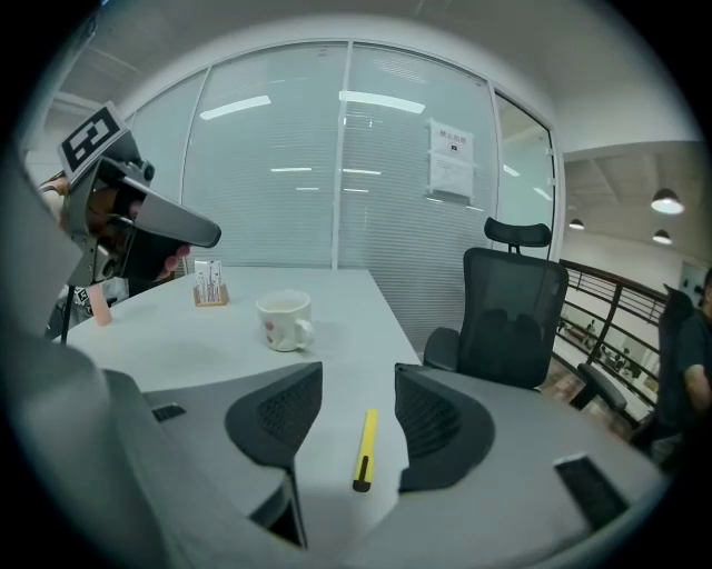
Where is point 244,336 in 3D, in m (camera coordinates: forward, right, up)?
(0.311, -0.239, -0.118)

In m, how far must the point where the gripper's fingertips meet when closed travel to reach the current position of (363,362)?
0.19

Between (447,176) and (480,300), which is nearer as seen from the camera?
(480,300)

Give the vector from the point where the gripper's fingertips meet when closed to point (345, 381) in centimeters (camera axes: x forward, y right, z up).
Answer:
(12.3, -0.9, -9.8)

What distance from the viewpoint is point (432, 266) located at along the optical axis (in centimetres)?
104.0

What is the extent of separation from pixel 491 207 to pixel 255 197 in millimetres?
1549

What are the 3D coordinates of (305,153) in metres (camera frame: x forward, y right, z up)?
(0.792, -0.285, 0.718)

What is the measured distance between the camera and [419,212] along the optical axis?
3.084 ft

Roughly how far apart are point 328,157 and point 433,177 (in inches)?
24.45

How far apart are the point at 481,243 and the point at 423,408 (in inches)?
51.83

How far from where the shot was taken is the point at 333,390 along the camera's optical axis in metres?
0.21

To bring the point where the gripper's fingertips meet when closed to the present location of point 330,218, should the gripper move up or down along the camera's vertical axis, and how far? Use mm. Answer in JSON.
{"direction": "up", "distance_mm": 408}

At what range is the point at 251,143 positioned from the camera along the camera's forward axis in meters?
0.74

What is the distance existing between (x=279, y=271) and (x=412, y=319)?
3.000ft

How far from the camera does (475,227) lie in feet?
3.23

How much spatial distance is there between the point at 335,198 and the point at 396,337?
0.81 m

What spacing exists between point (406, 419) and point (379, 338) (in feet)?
0.85

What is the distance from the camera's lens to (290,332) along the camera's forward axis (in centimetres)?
26.8

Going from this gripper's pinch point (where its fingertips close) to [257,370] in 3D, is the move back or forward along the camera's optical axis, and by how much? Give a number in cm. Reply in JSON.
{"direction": "forward", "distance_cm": 12.4}

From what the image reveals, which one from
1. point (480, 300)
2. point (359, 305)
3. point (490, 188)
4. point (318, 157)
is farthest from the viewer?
point (490, 188)

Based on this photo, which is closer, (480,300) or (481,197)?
(480,300)

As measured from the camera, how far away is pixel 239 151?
0.74 m

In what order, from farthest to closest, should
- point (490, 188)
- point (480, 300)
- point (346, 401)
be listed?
point (490, 188) → point (480, 300) → point (346, 401)

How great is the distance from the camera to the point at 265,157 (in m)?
0.78

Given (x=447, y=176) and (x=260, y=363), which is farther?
(x=447, y=176)

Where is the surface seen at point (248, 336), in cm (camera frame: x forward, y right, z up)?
(31.4, -22.9, -11.8)

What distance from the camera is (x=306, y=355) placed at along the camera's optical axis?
28.0 centimetres
